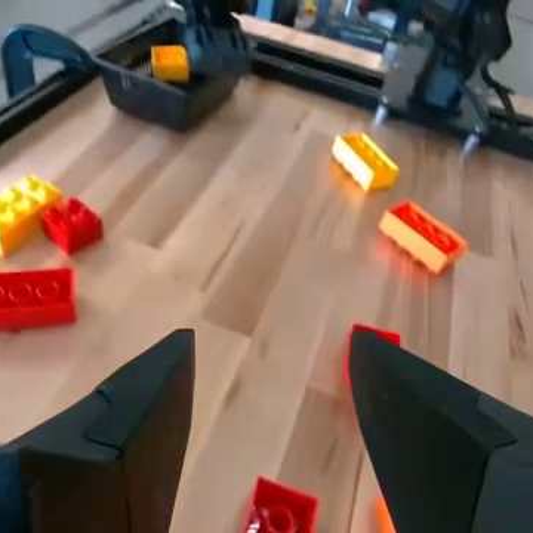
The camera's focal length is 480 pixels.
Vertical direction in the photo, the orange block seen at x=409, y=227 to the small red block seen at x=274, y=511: down.
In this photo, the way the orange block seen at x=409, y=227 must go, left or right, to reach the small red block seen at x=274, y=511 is left.
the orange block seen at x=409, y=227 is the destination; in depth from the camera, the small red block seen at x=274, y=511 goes farther
